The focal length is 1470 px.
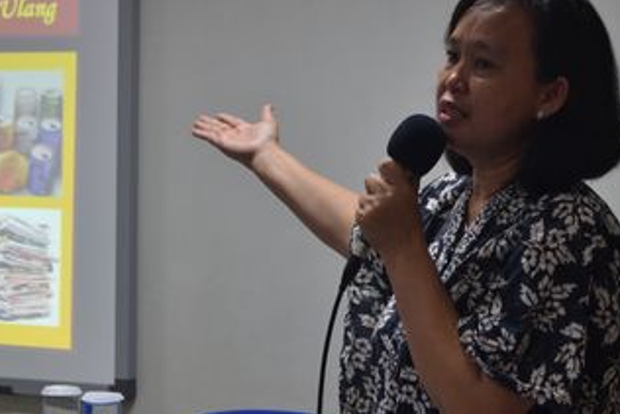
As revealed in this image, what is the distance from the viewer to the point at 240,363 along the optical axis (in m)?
4.14

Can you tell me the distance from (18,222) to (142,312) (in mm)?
463

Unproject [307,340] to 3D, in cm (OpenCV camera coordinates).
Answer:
(-1, 37, 406)

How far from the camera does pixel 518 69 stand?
1.63m

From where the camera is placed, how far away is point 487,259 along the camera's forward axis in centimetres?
160

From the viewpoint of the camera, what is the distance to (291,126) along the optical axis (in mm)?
4054

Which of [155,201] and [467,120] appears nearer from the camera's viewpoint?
[467,120]

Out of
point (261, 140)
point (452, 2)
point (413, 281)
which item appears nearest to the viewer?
point (413, 281)

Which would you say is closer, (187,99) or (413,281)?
(413,281)

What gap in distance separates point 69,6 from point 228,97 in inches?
22.2

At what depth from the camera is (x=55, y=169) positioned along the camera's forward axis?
4259 mm

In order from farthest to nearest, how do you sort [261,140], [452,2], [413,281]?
[452,2]
[261,140]
[413,281]

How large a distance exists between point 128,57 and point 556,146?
269cm

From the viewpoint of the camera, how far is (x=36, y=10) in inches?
169

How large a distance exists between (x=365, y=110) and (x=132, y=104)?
692 mm

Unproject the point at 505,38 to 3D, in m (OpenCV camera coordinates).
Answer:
(0.22, -0.19, 1.64)

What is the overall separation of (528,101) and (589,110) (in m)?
0.07

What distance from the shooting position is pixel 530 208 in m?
1.59

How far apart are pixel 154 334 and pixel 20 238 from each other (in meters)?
0.50

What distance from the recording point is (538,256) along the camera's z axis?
154cm

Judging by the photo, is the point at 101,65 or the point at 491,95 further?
the point at 101,65

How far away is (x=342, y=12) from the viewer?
3983 mm

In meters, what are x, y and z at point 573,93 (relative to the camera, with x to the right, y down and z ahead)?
(0.29, -0.13, 1.64)
